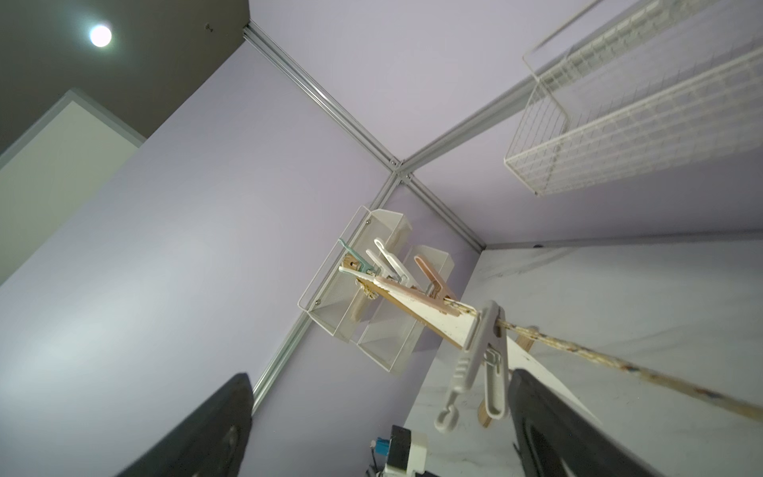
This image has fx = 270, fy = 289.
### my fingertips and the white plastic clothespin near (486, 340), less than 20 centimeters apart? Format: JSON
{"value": true}

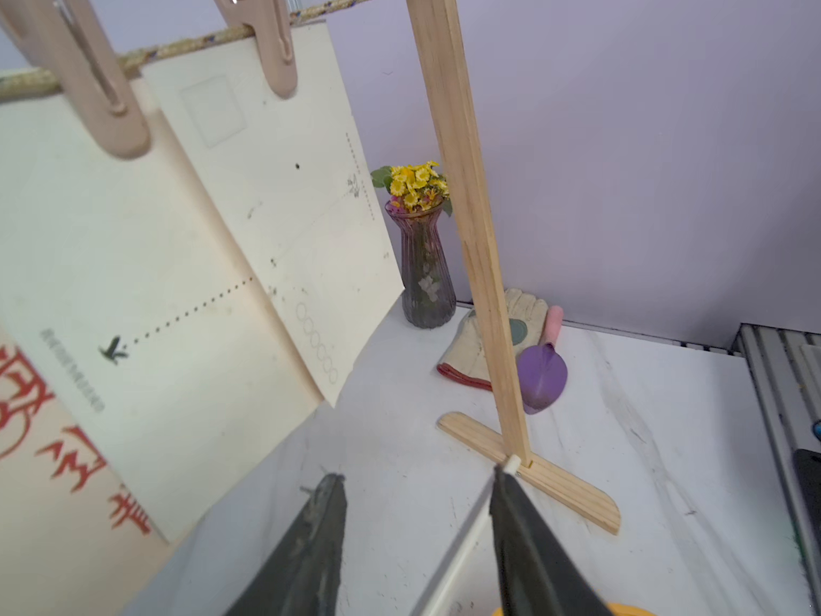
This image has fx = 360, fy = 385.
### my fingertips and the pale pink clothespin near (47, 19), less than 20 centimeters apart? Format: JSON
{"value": true}

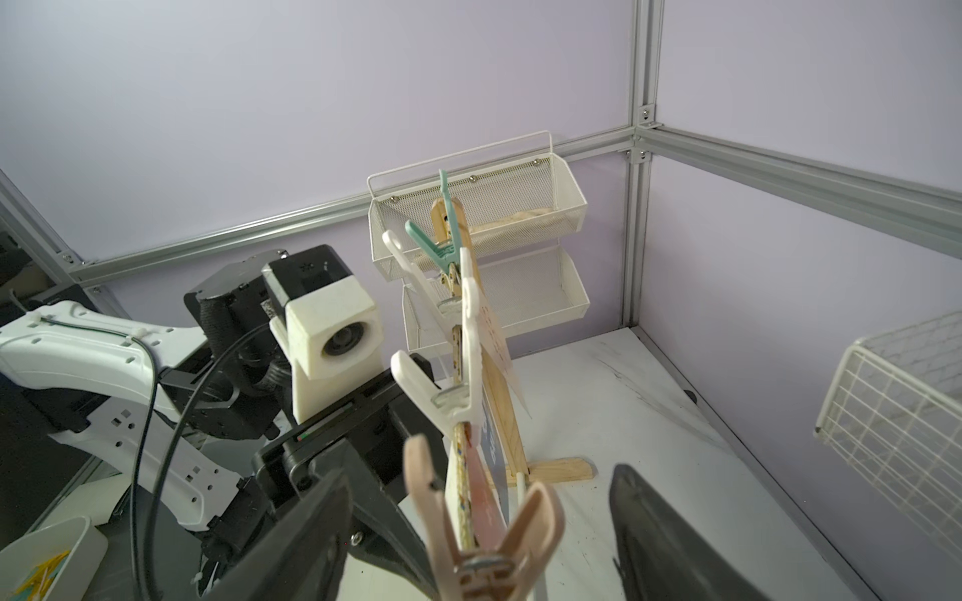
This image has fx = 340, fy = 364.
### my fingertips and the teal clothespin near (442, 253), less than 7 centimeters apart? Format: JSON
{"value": false}

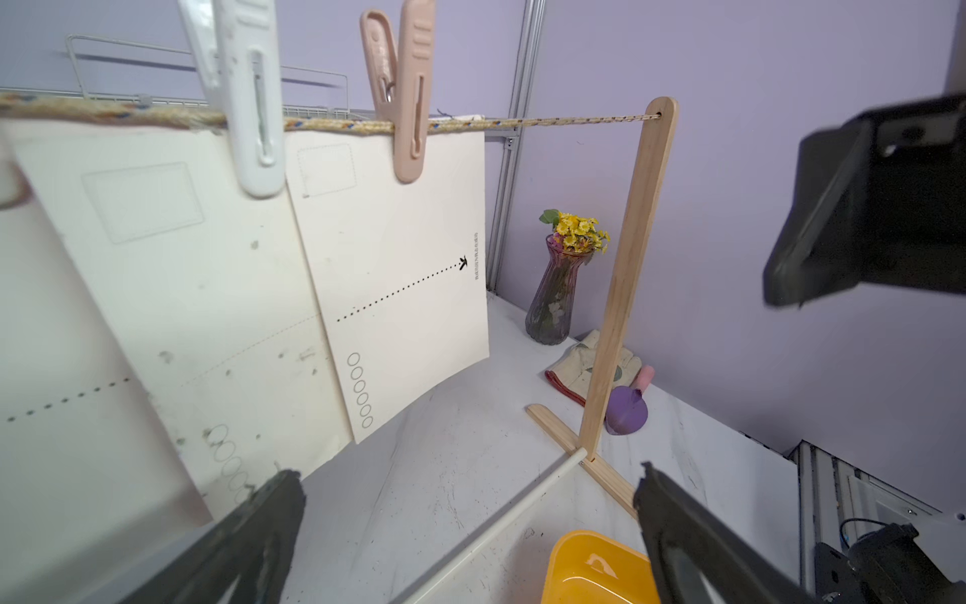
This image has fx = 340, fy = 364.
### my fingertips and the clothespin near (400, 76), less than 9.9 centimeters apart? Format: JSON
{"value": false}

